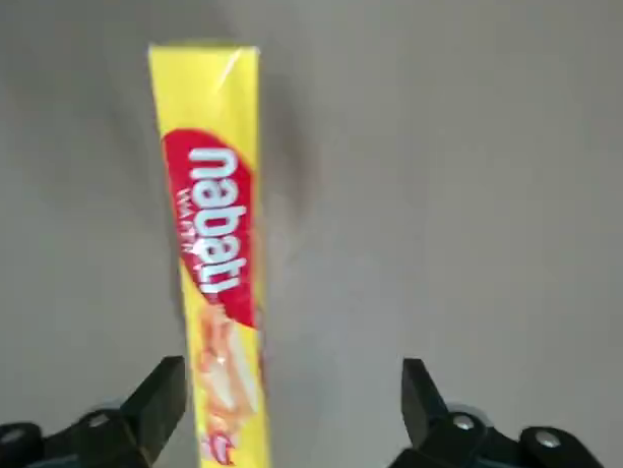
Input: Depth-wise, which is further back, the surface at (524, 225) or the surface at (103, 245)?
Output: The surface at (524, 225)
Input: Range to the red label located at (215, 228)?
Output: 15.7 cm
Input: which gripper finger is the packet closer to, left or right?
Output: the left one
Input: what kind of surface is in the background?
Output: It's a plain, smooth grey surface.
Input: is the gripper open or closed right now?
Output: It's open, with a wide gap between the two black fingers.
